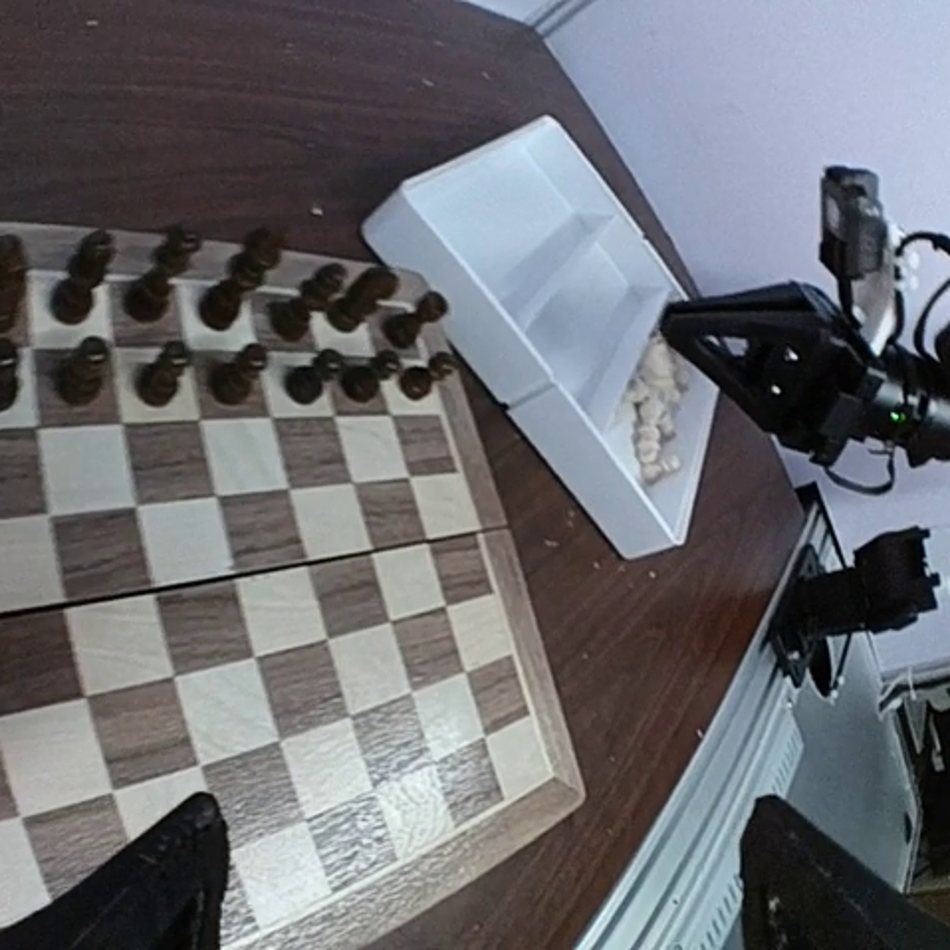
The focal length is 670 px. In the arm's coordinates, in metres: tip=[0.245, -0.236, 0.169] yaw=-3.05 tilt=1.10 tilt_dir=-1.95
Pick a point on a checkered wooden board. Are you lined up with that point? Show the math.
Checkered wooden board: pixel (46, 502)
Going straight down, the gripper lands at: (203, 812)
Gap right in the picture ≈ -0.070 m
Gap up in the picture ≈ 0.085 m
Picture right, in the arm's axes = (cos(yaw), sin(yaw)) = (cos(-3.05), sin(-3.05)) = (-0.996, -0.091)
Picture up, in the arm's axes = (-sin(yaw), cos(yaw)) = (0.091, -0.996)
Move = gap right × picture right + gap up × picture up = -0.070 × (-0.996, -0.091) + 0.085 × (0.091, -0.996) = (0.077, -0.078) m
Target = tip + move = (0.245, -0.236) + (0.077, -0.078) = (0.322, -0.314) m
Length of the move = √(0.077² + (-0.078)²) = 0.110 m
Lined up (within 0.02 m)? 0.110 ≥ 0.02, so no
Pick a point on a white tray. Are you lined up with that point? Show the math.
White tray: pixel (556, 286)
Going straight down, the gripper lands at: (203, 812)
Gap right in the picture ≈ 0.193 m
Gap up in the picture ≈ 0.358 m
Picture right, in the arm's axes = (cos(yaw), sin(yaw)) = (cos(-3.05), sin(-3.05)) = (-0.996, -0.091)
Picture up, in the arm's axes = (-sin(yaw), cos(yaw)) = (0.091, -0.996)
Move = gap right × picture right + gap up × picture up = 0.193 × (-0.996, -0.091) + 0.358 × (0.091, -0.996) = (-0.160, -0.374) m
Target = tip + move = (0.245, -0.236) + (-0.160, -0.374) = (0.085, -0.610) m
Length of the move = √((-0.160)² + (-0.374)²) = 0.407 m
Lined up (within 0.02 m)? 0.407 ≥ 0.02, so no
